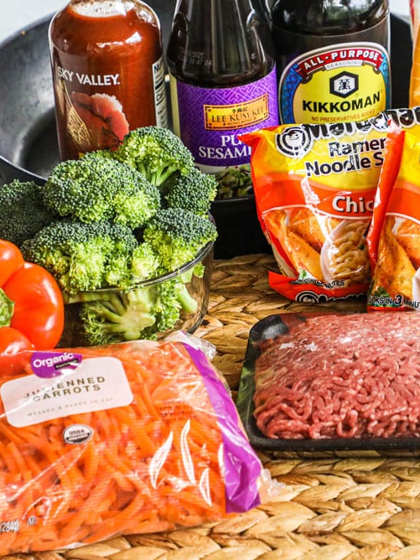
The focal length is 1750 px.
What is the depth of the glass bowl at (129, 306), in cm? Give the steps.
Edges: (61, 336), (210, 285)
True span ≈ 8.4 cm
Apparent span = √((210 − 61)² + (336 − 285)²) = 157 px
Depth = focal length × true span / apparent span = 1750 × 8.4 / 157 = 93.6 cm
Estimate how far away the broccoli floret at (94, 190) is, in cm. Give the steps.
Edges: (48, 177), (160, 207)
True span ≈ 6.1 cm
Apparent span = √((160 − 48)² + (207 − 177)²) = 116 px
Depth = focal length × true span / apparent span = 1750 × 6.1 / 116 = 92.0 cm
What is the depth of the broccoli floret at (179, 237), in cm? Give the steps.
Edges: (155, 255), (210, 219)
True span ≈ 3.4 cm
Apparent span = √((210 − 155)² + (255 − 219)²) = 66 px
Depth = focal length × true span / apparent span = 1750 × 3.4 / 66 = 90.2 cm
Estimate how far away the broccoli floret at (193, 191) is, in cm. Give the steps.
Edges: (166, 184), (216, 195)
True span ≈ 2.7 cm
Apparent span = √((216 − 166)² + (195 − 184)²) = 51 px
Depth = focal length × true span / apparent span = 1750 × 2.7 / 51 = 92.6 cm
